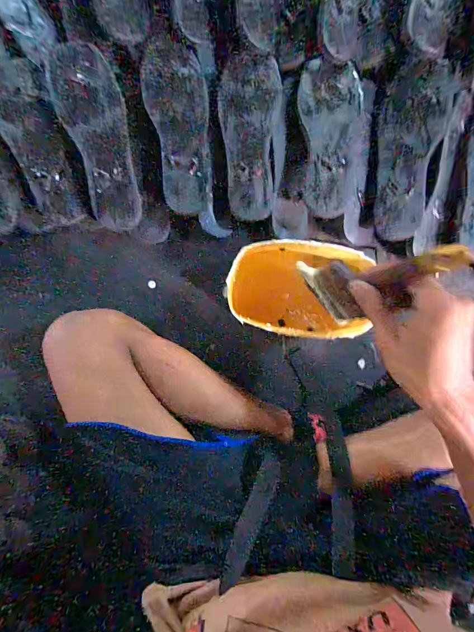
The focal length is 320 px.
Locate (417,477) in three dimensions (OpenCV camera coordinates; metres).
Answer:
(0.206, 0.184, 0.365)

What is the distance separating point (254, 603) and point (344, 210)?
0.495 metres

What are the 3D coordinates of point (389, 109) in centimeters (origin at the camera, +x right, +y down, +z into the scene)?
(22.5, -30.3, 46.9)

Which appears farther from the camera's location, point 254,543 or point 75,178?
point 75,178

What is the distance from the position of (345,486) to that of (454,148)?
0.492 m

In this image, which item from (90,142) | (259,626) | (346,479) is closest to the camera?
(259,626)

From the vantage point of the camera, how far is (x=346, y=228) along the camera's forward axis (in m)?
0.480

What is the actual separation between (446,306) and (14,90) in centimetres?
61.0

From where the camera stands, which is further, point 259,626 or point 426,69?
point 426,69

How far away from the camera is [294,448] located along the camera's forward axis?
17.21 inches

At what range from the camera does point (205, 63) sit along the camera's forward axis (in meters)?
0.463

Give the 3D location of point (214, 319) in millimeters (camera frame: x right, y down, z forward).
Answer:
(-36, 6, 506)

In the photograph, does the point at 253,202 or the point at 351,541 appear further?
the point at 253,202

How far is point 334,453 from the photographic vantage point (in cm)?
42.0

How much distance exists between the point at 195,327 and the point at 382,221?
0.324 meters

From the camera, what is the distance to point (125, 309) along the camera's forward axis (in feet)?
1.537

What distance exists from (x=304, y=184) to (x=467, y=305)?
0.292m

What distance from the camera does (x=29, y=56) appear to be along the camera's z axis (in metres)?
0.461

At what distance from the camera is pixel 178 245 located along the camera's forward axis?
0.491 m

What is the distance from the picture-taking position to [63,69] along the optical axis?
1.482ft

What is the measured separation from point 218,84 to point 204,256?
0.247 meters

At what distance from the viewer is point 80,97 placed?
44.7 centimetres

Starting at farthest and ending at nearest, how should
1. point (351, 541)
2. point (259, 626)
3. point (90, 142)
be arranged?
point (90, 142), point (351, 541), point (259, 626)
